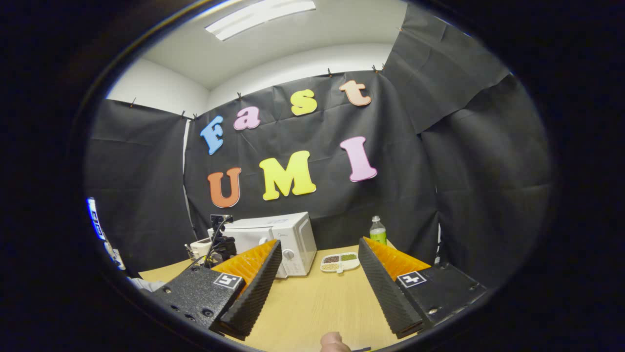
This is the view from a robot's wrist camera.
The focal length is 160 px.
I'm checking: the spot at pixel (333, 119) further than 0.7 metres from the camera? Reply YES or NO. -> YES.
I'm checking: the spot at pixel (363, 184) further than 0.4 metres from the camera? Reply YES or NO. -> YES.
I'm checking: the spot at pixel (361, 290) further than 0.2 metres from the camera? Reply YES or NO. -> YES.
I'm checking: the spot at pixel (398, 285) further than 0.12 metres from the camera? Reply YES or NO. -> NO.
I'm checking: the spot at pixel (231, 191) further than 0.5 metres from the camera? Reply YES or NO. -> YES.
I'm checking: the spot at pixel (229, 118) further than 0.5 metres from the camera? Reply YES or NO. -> YES.
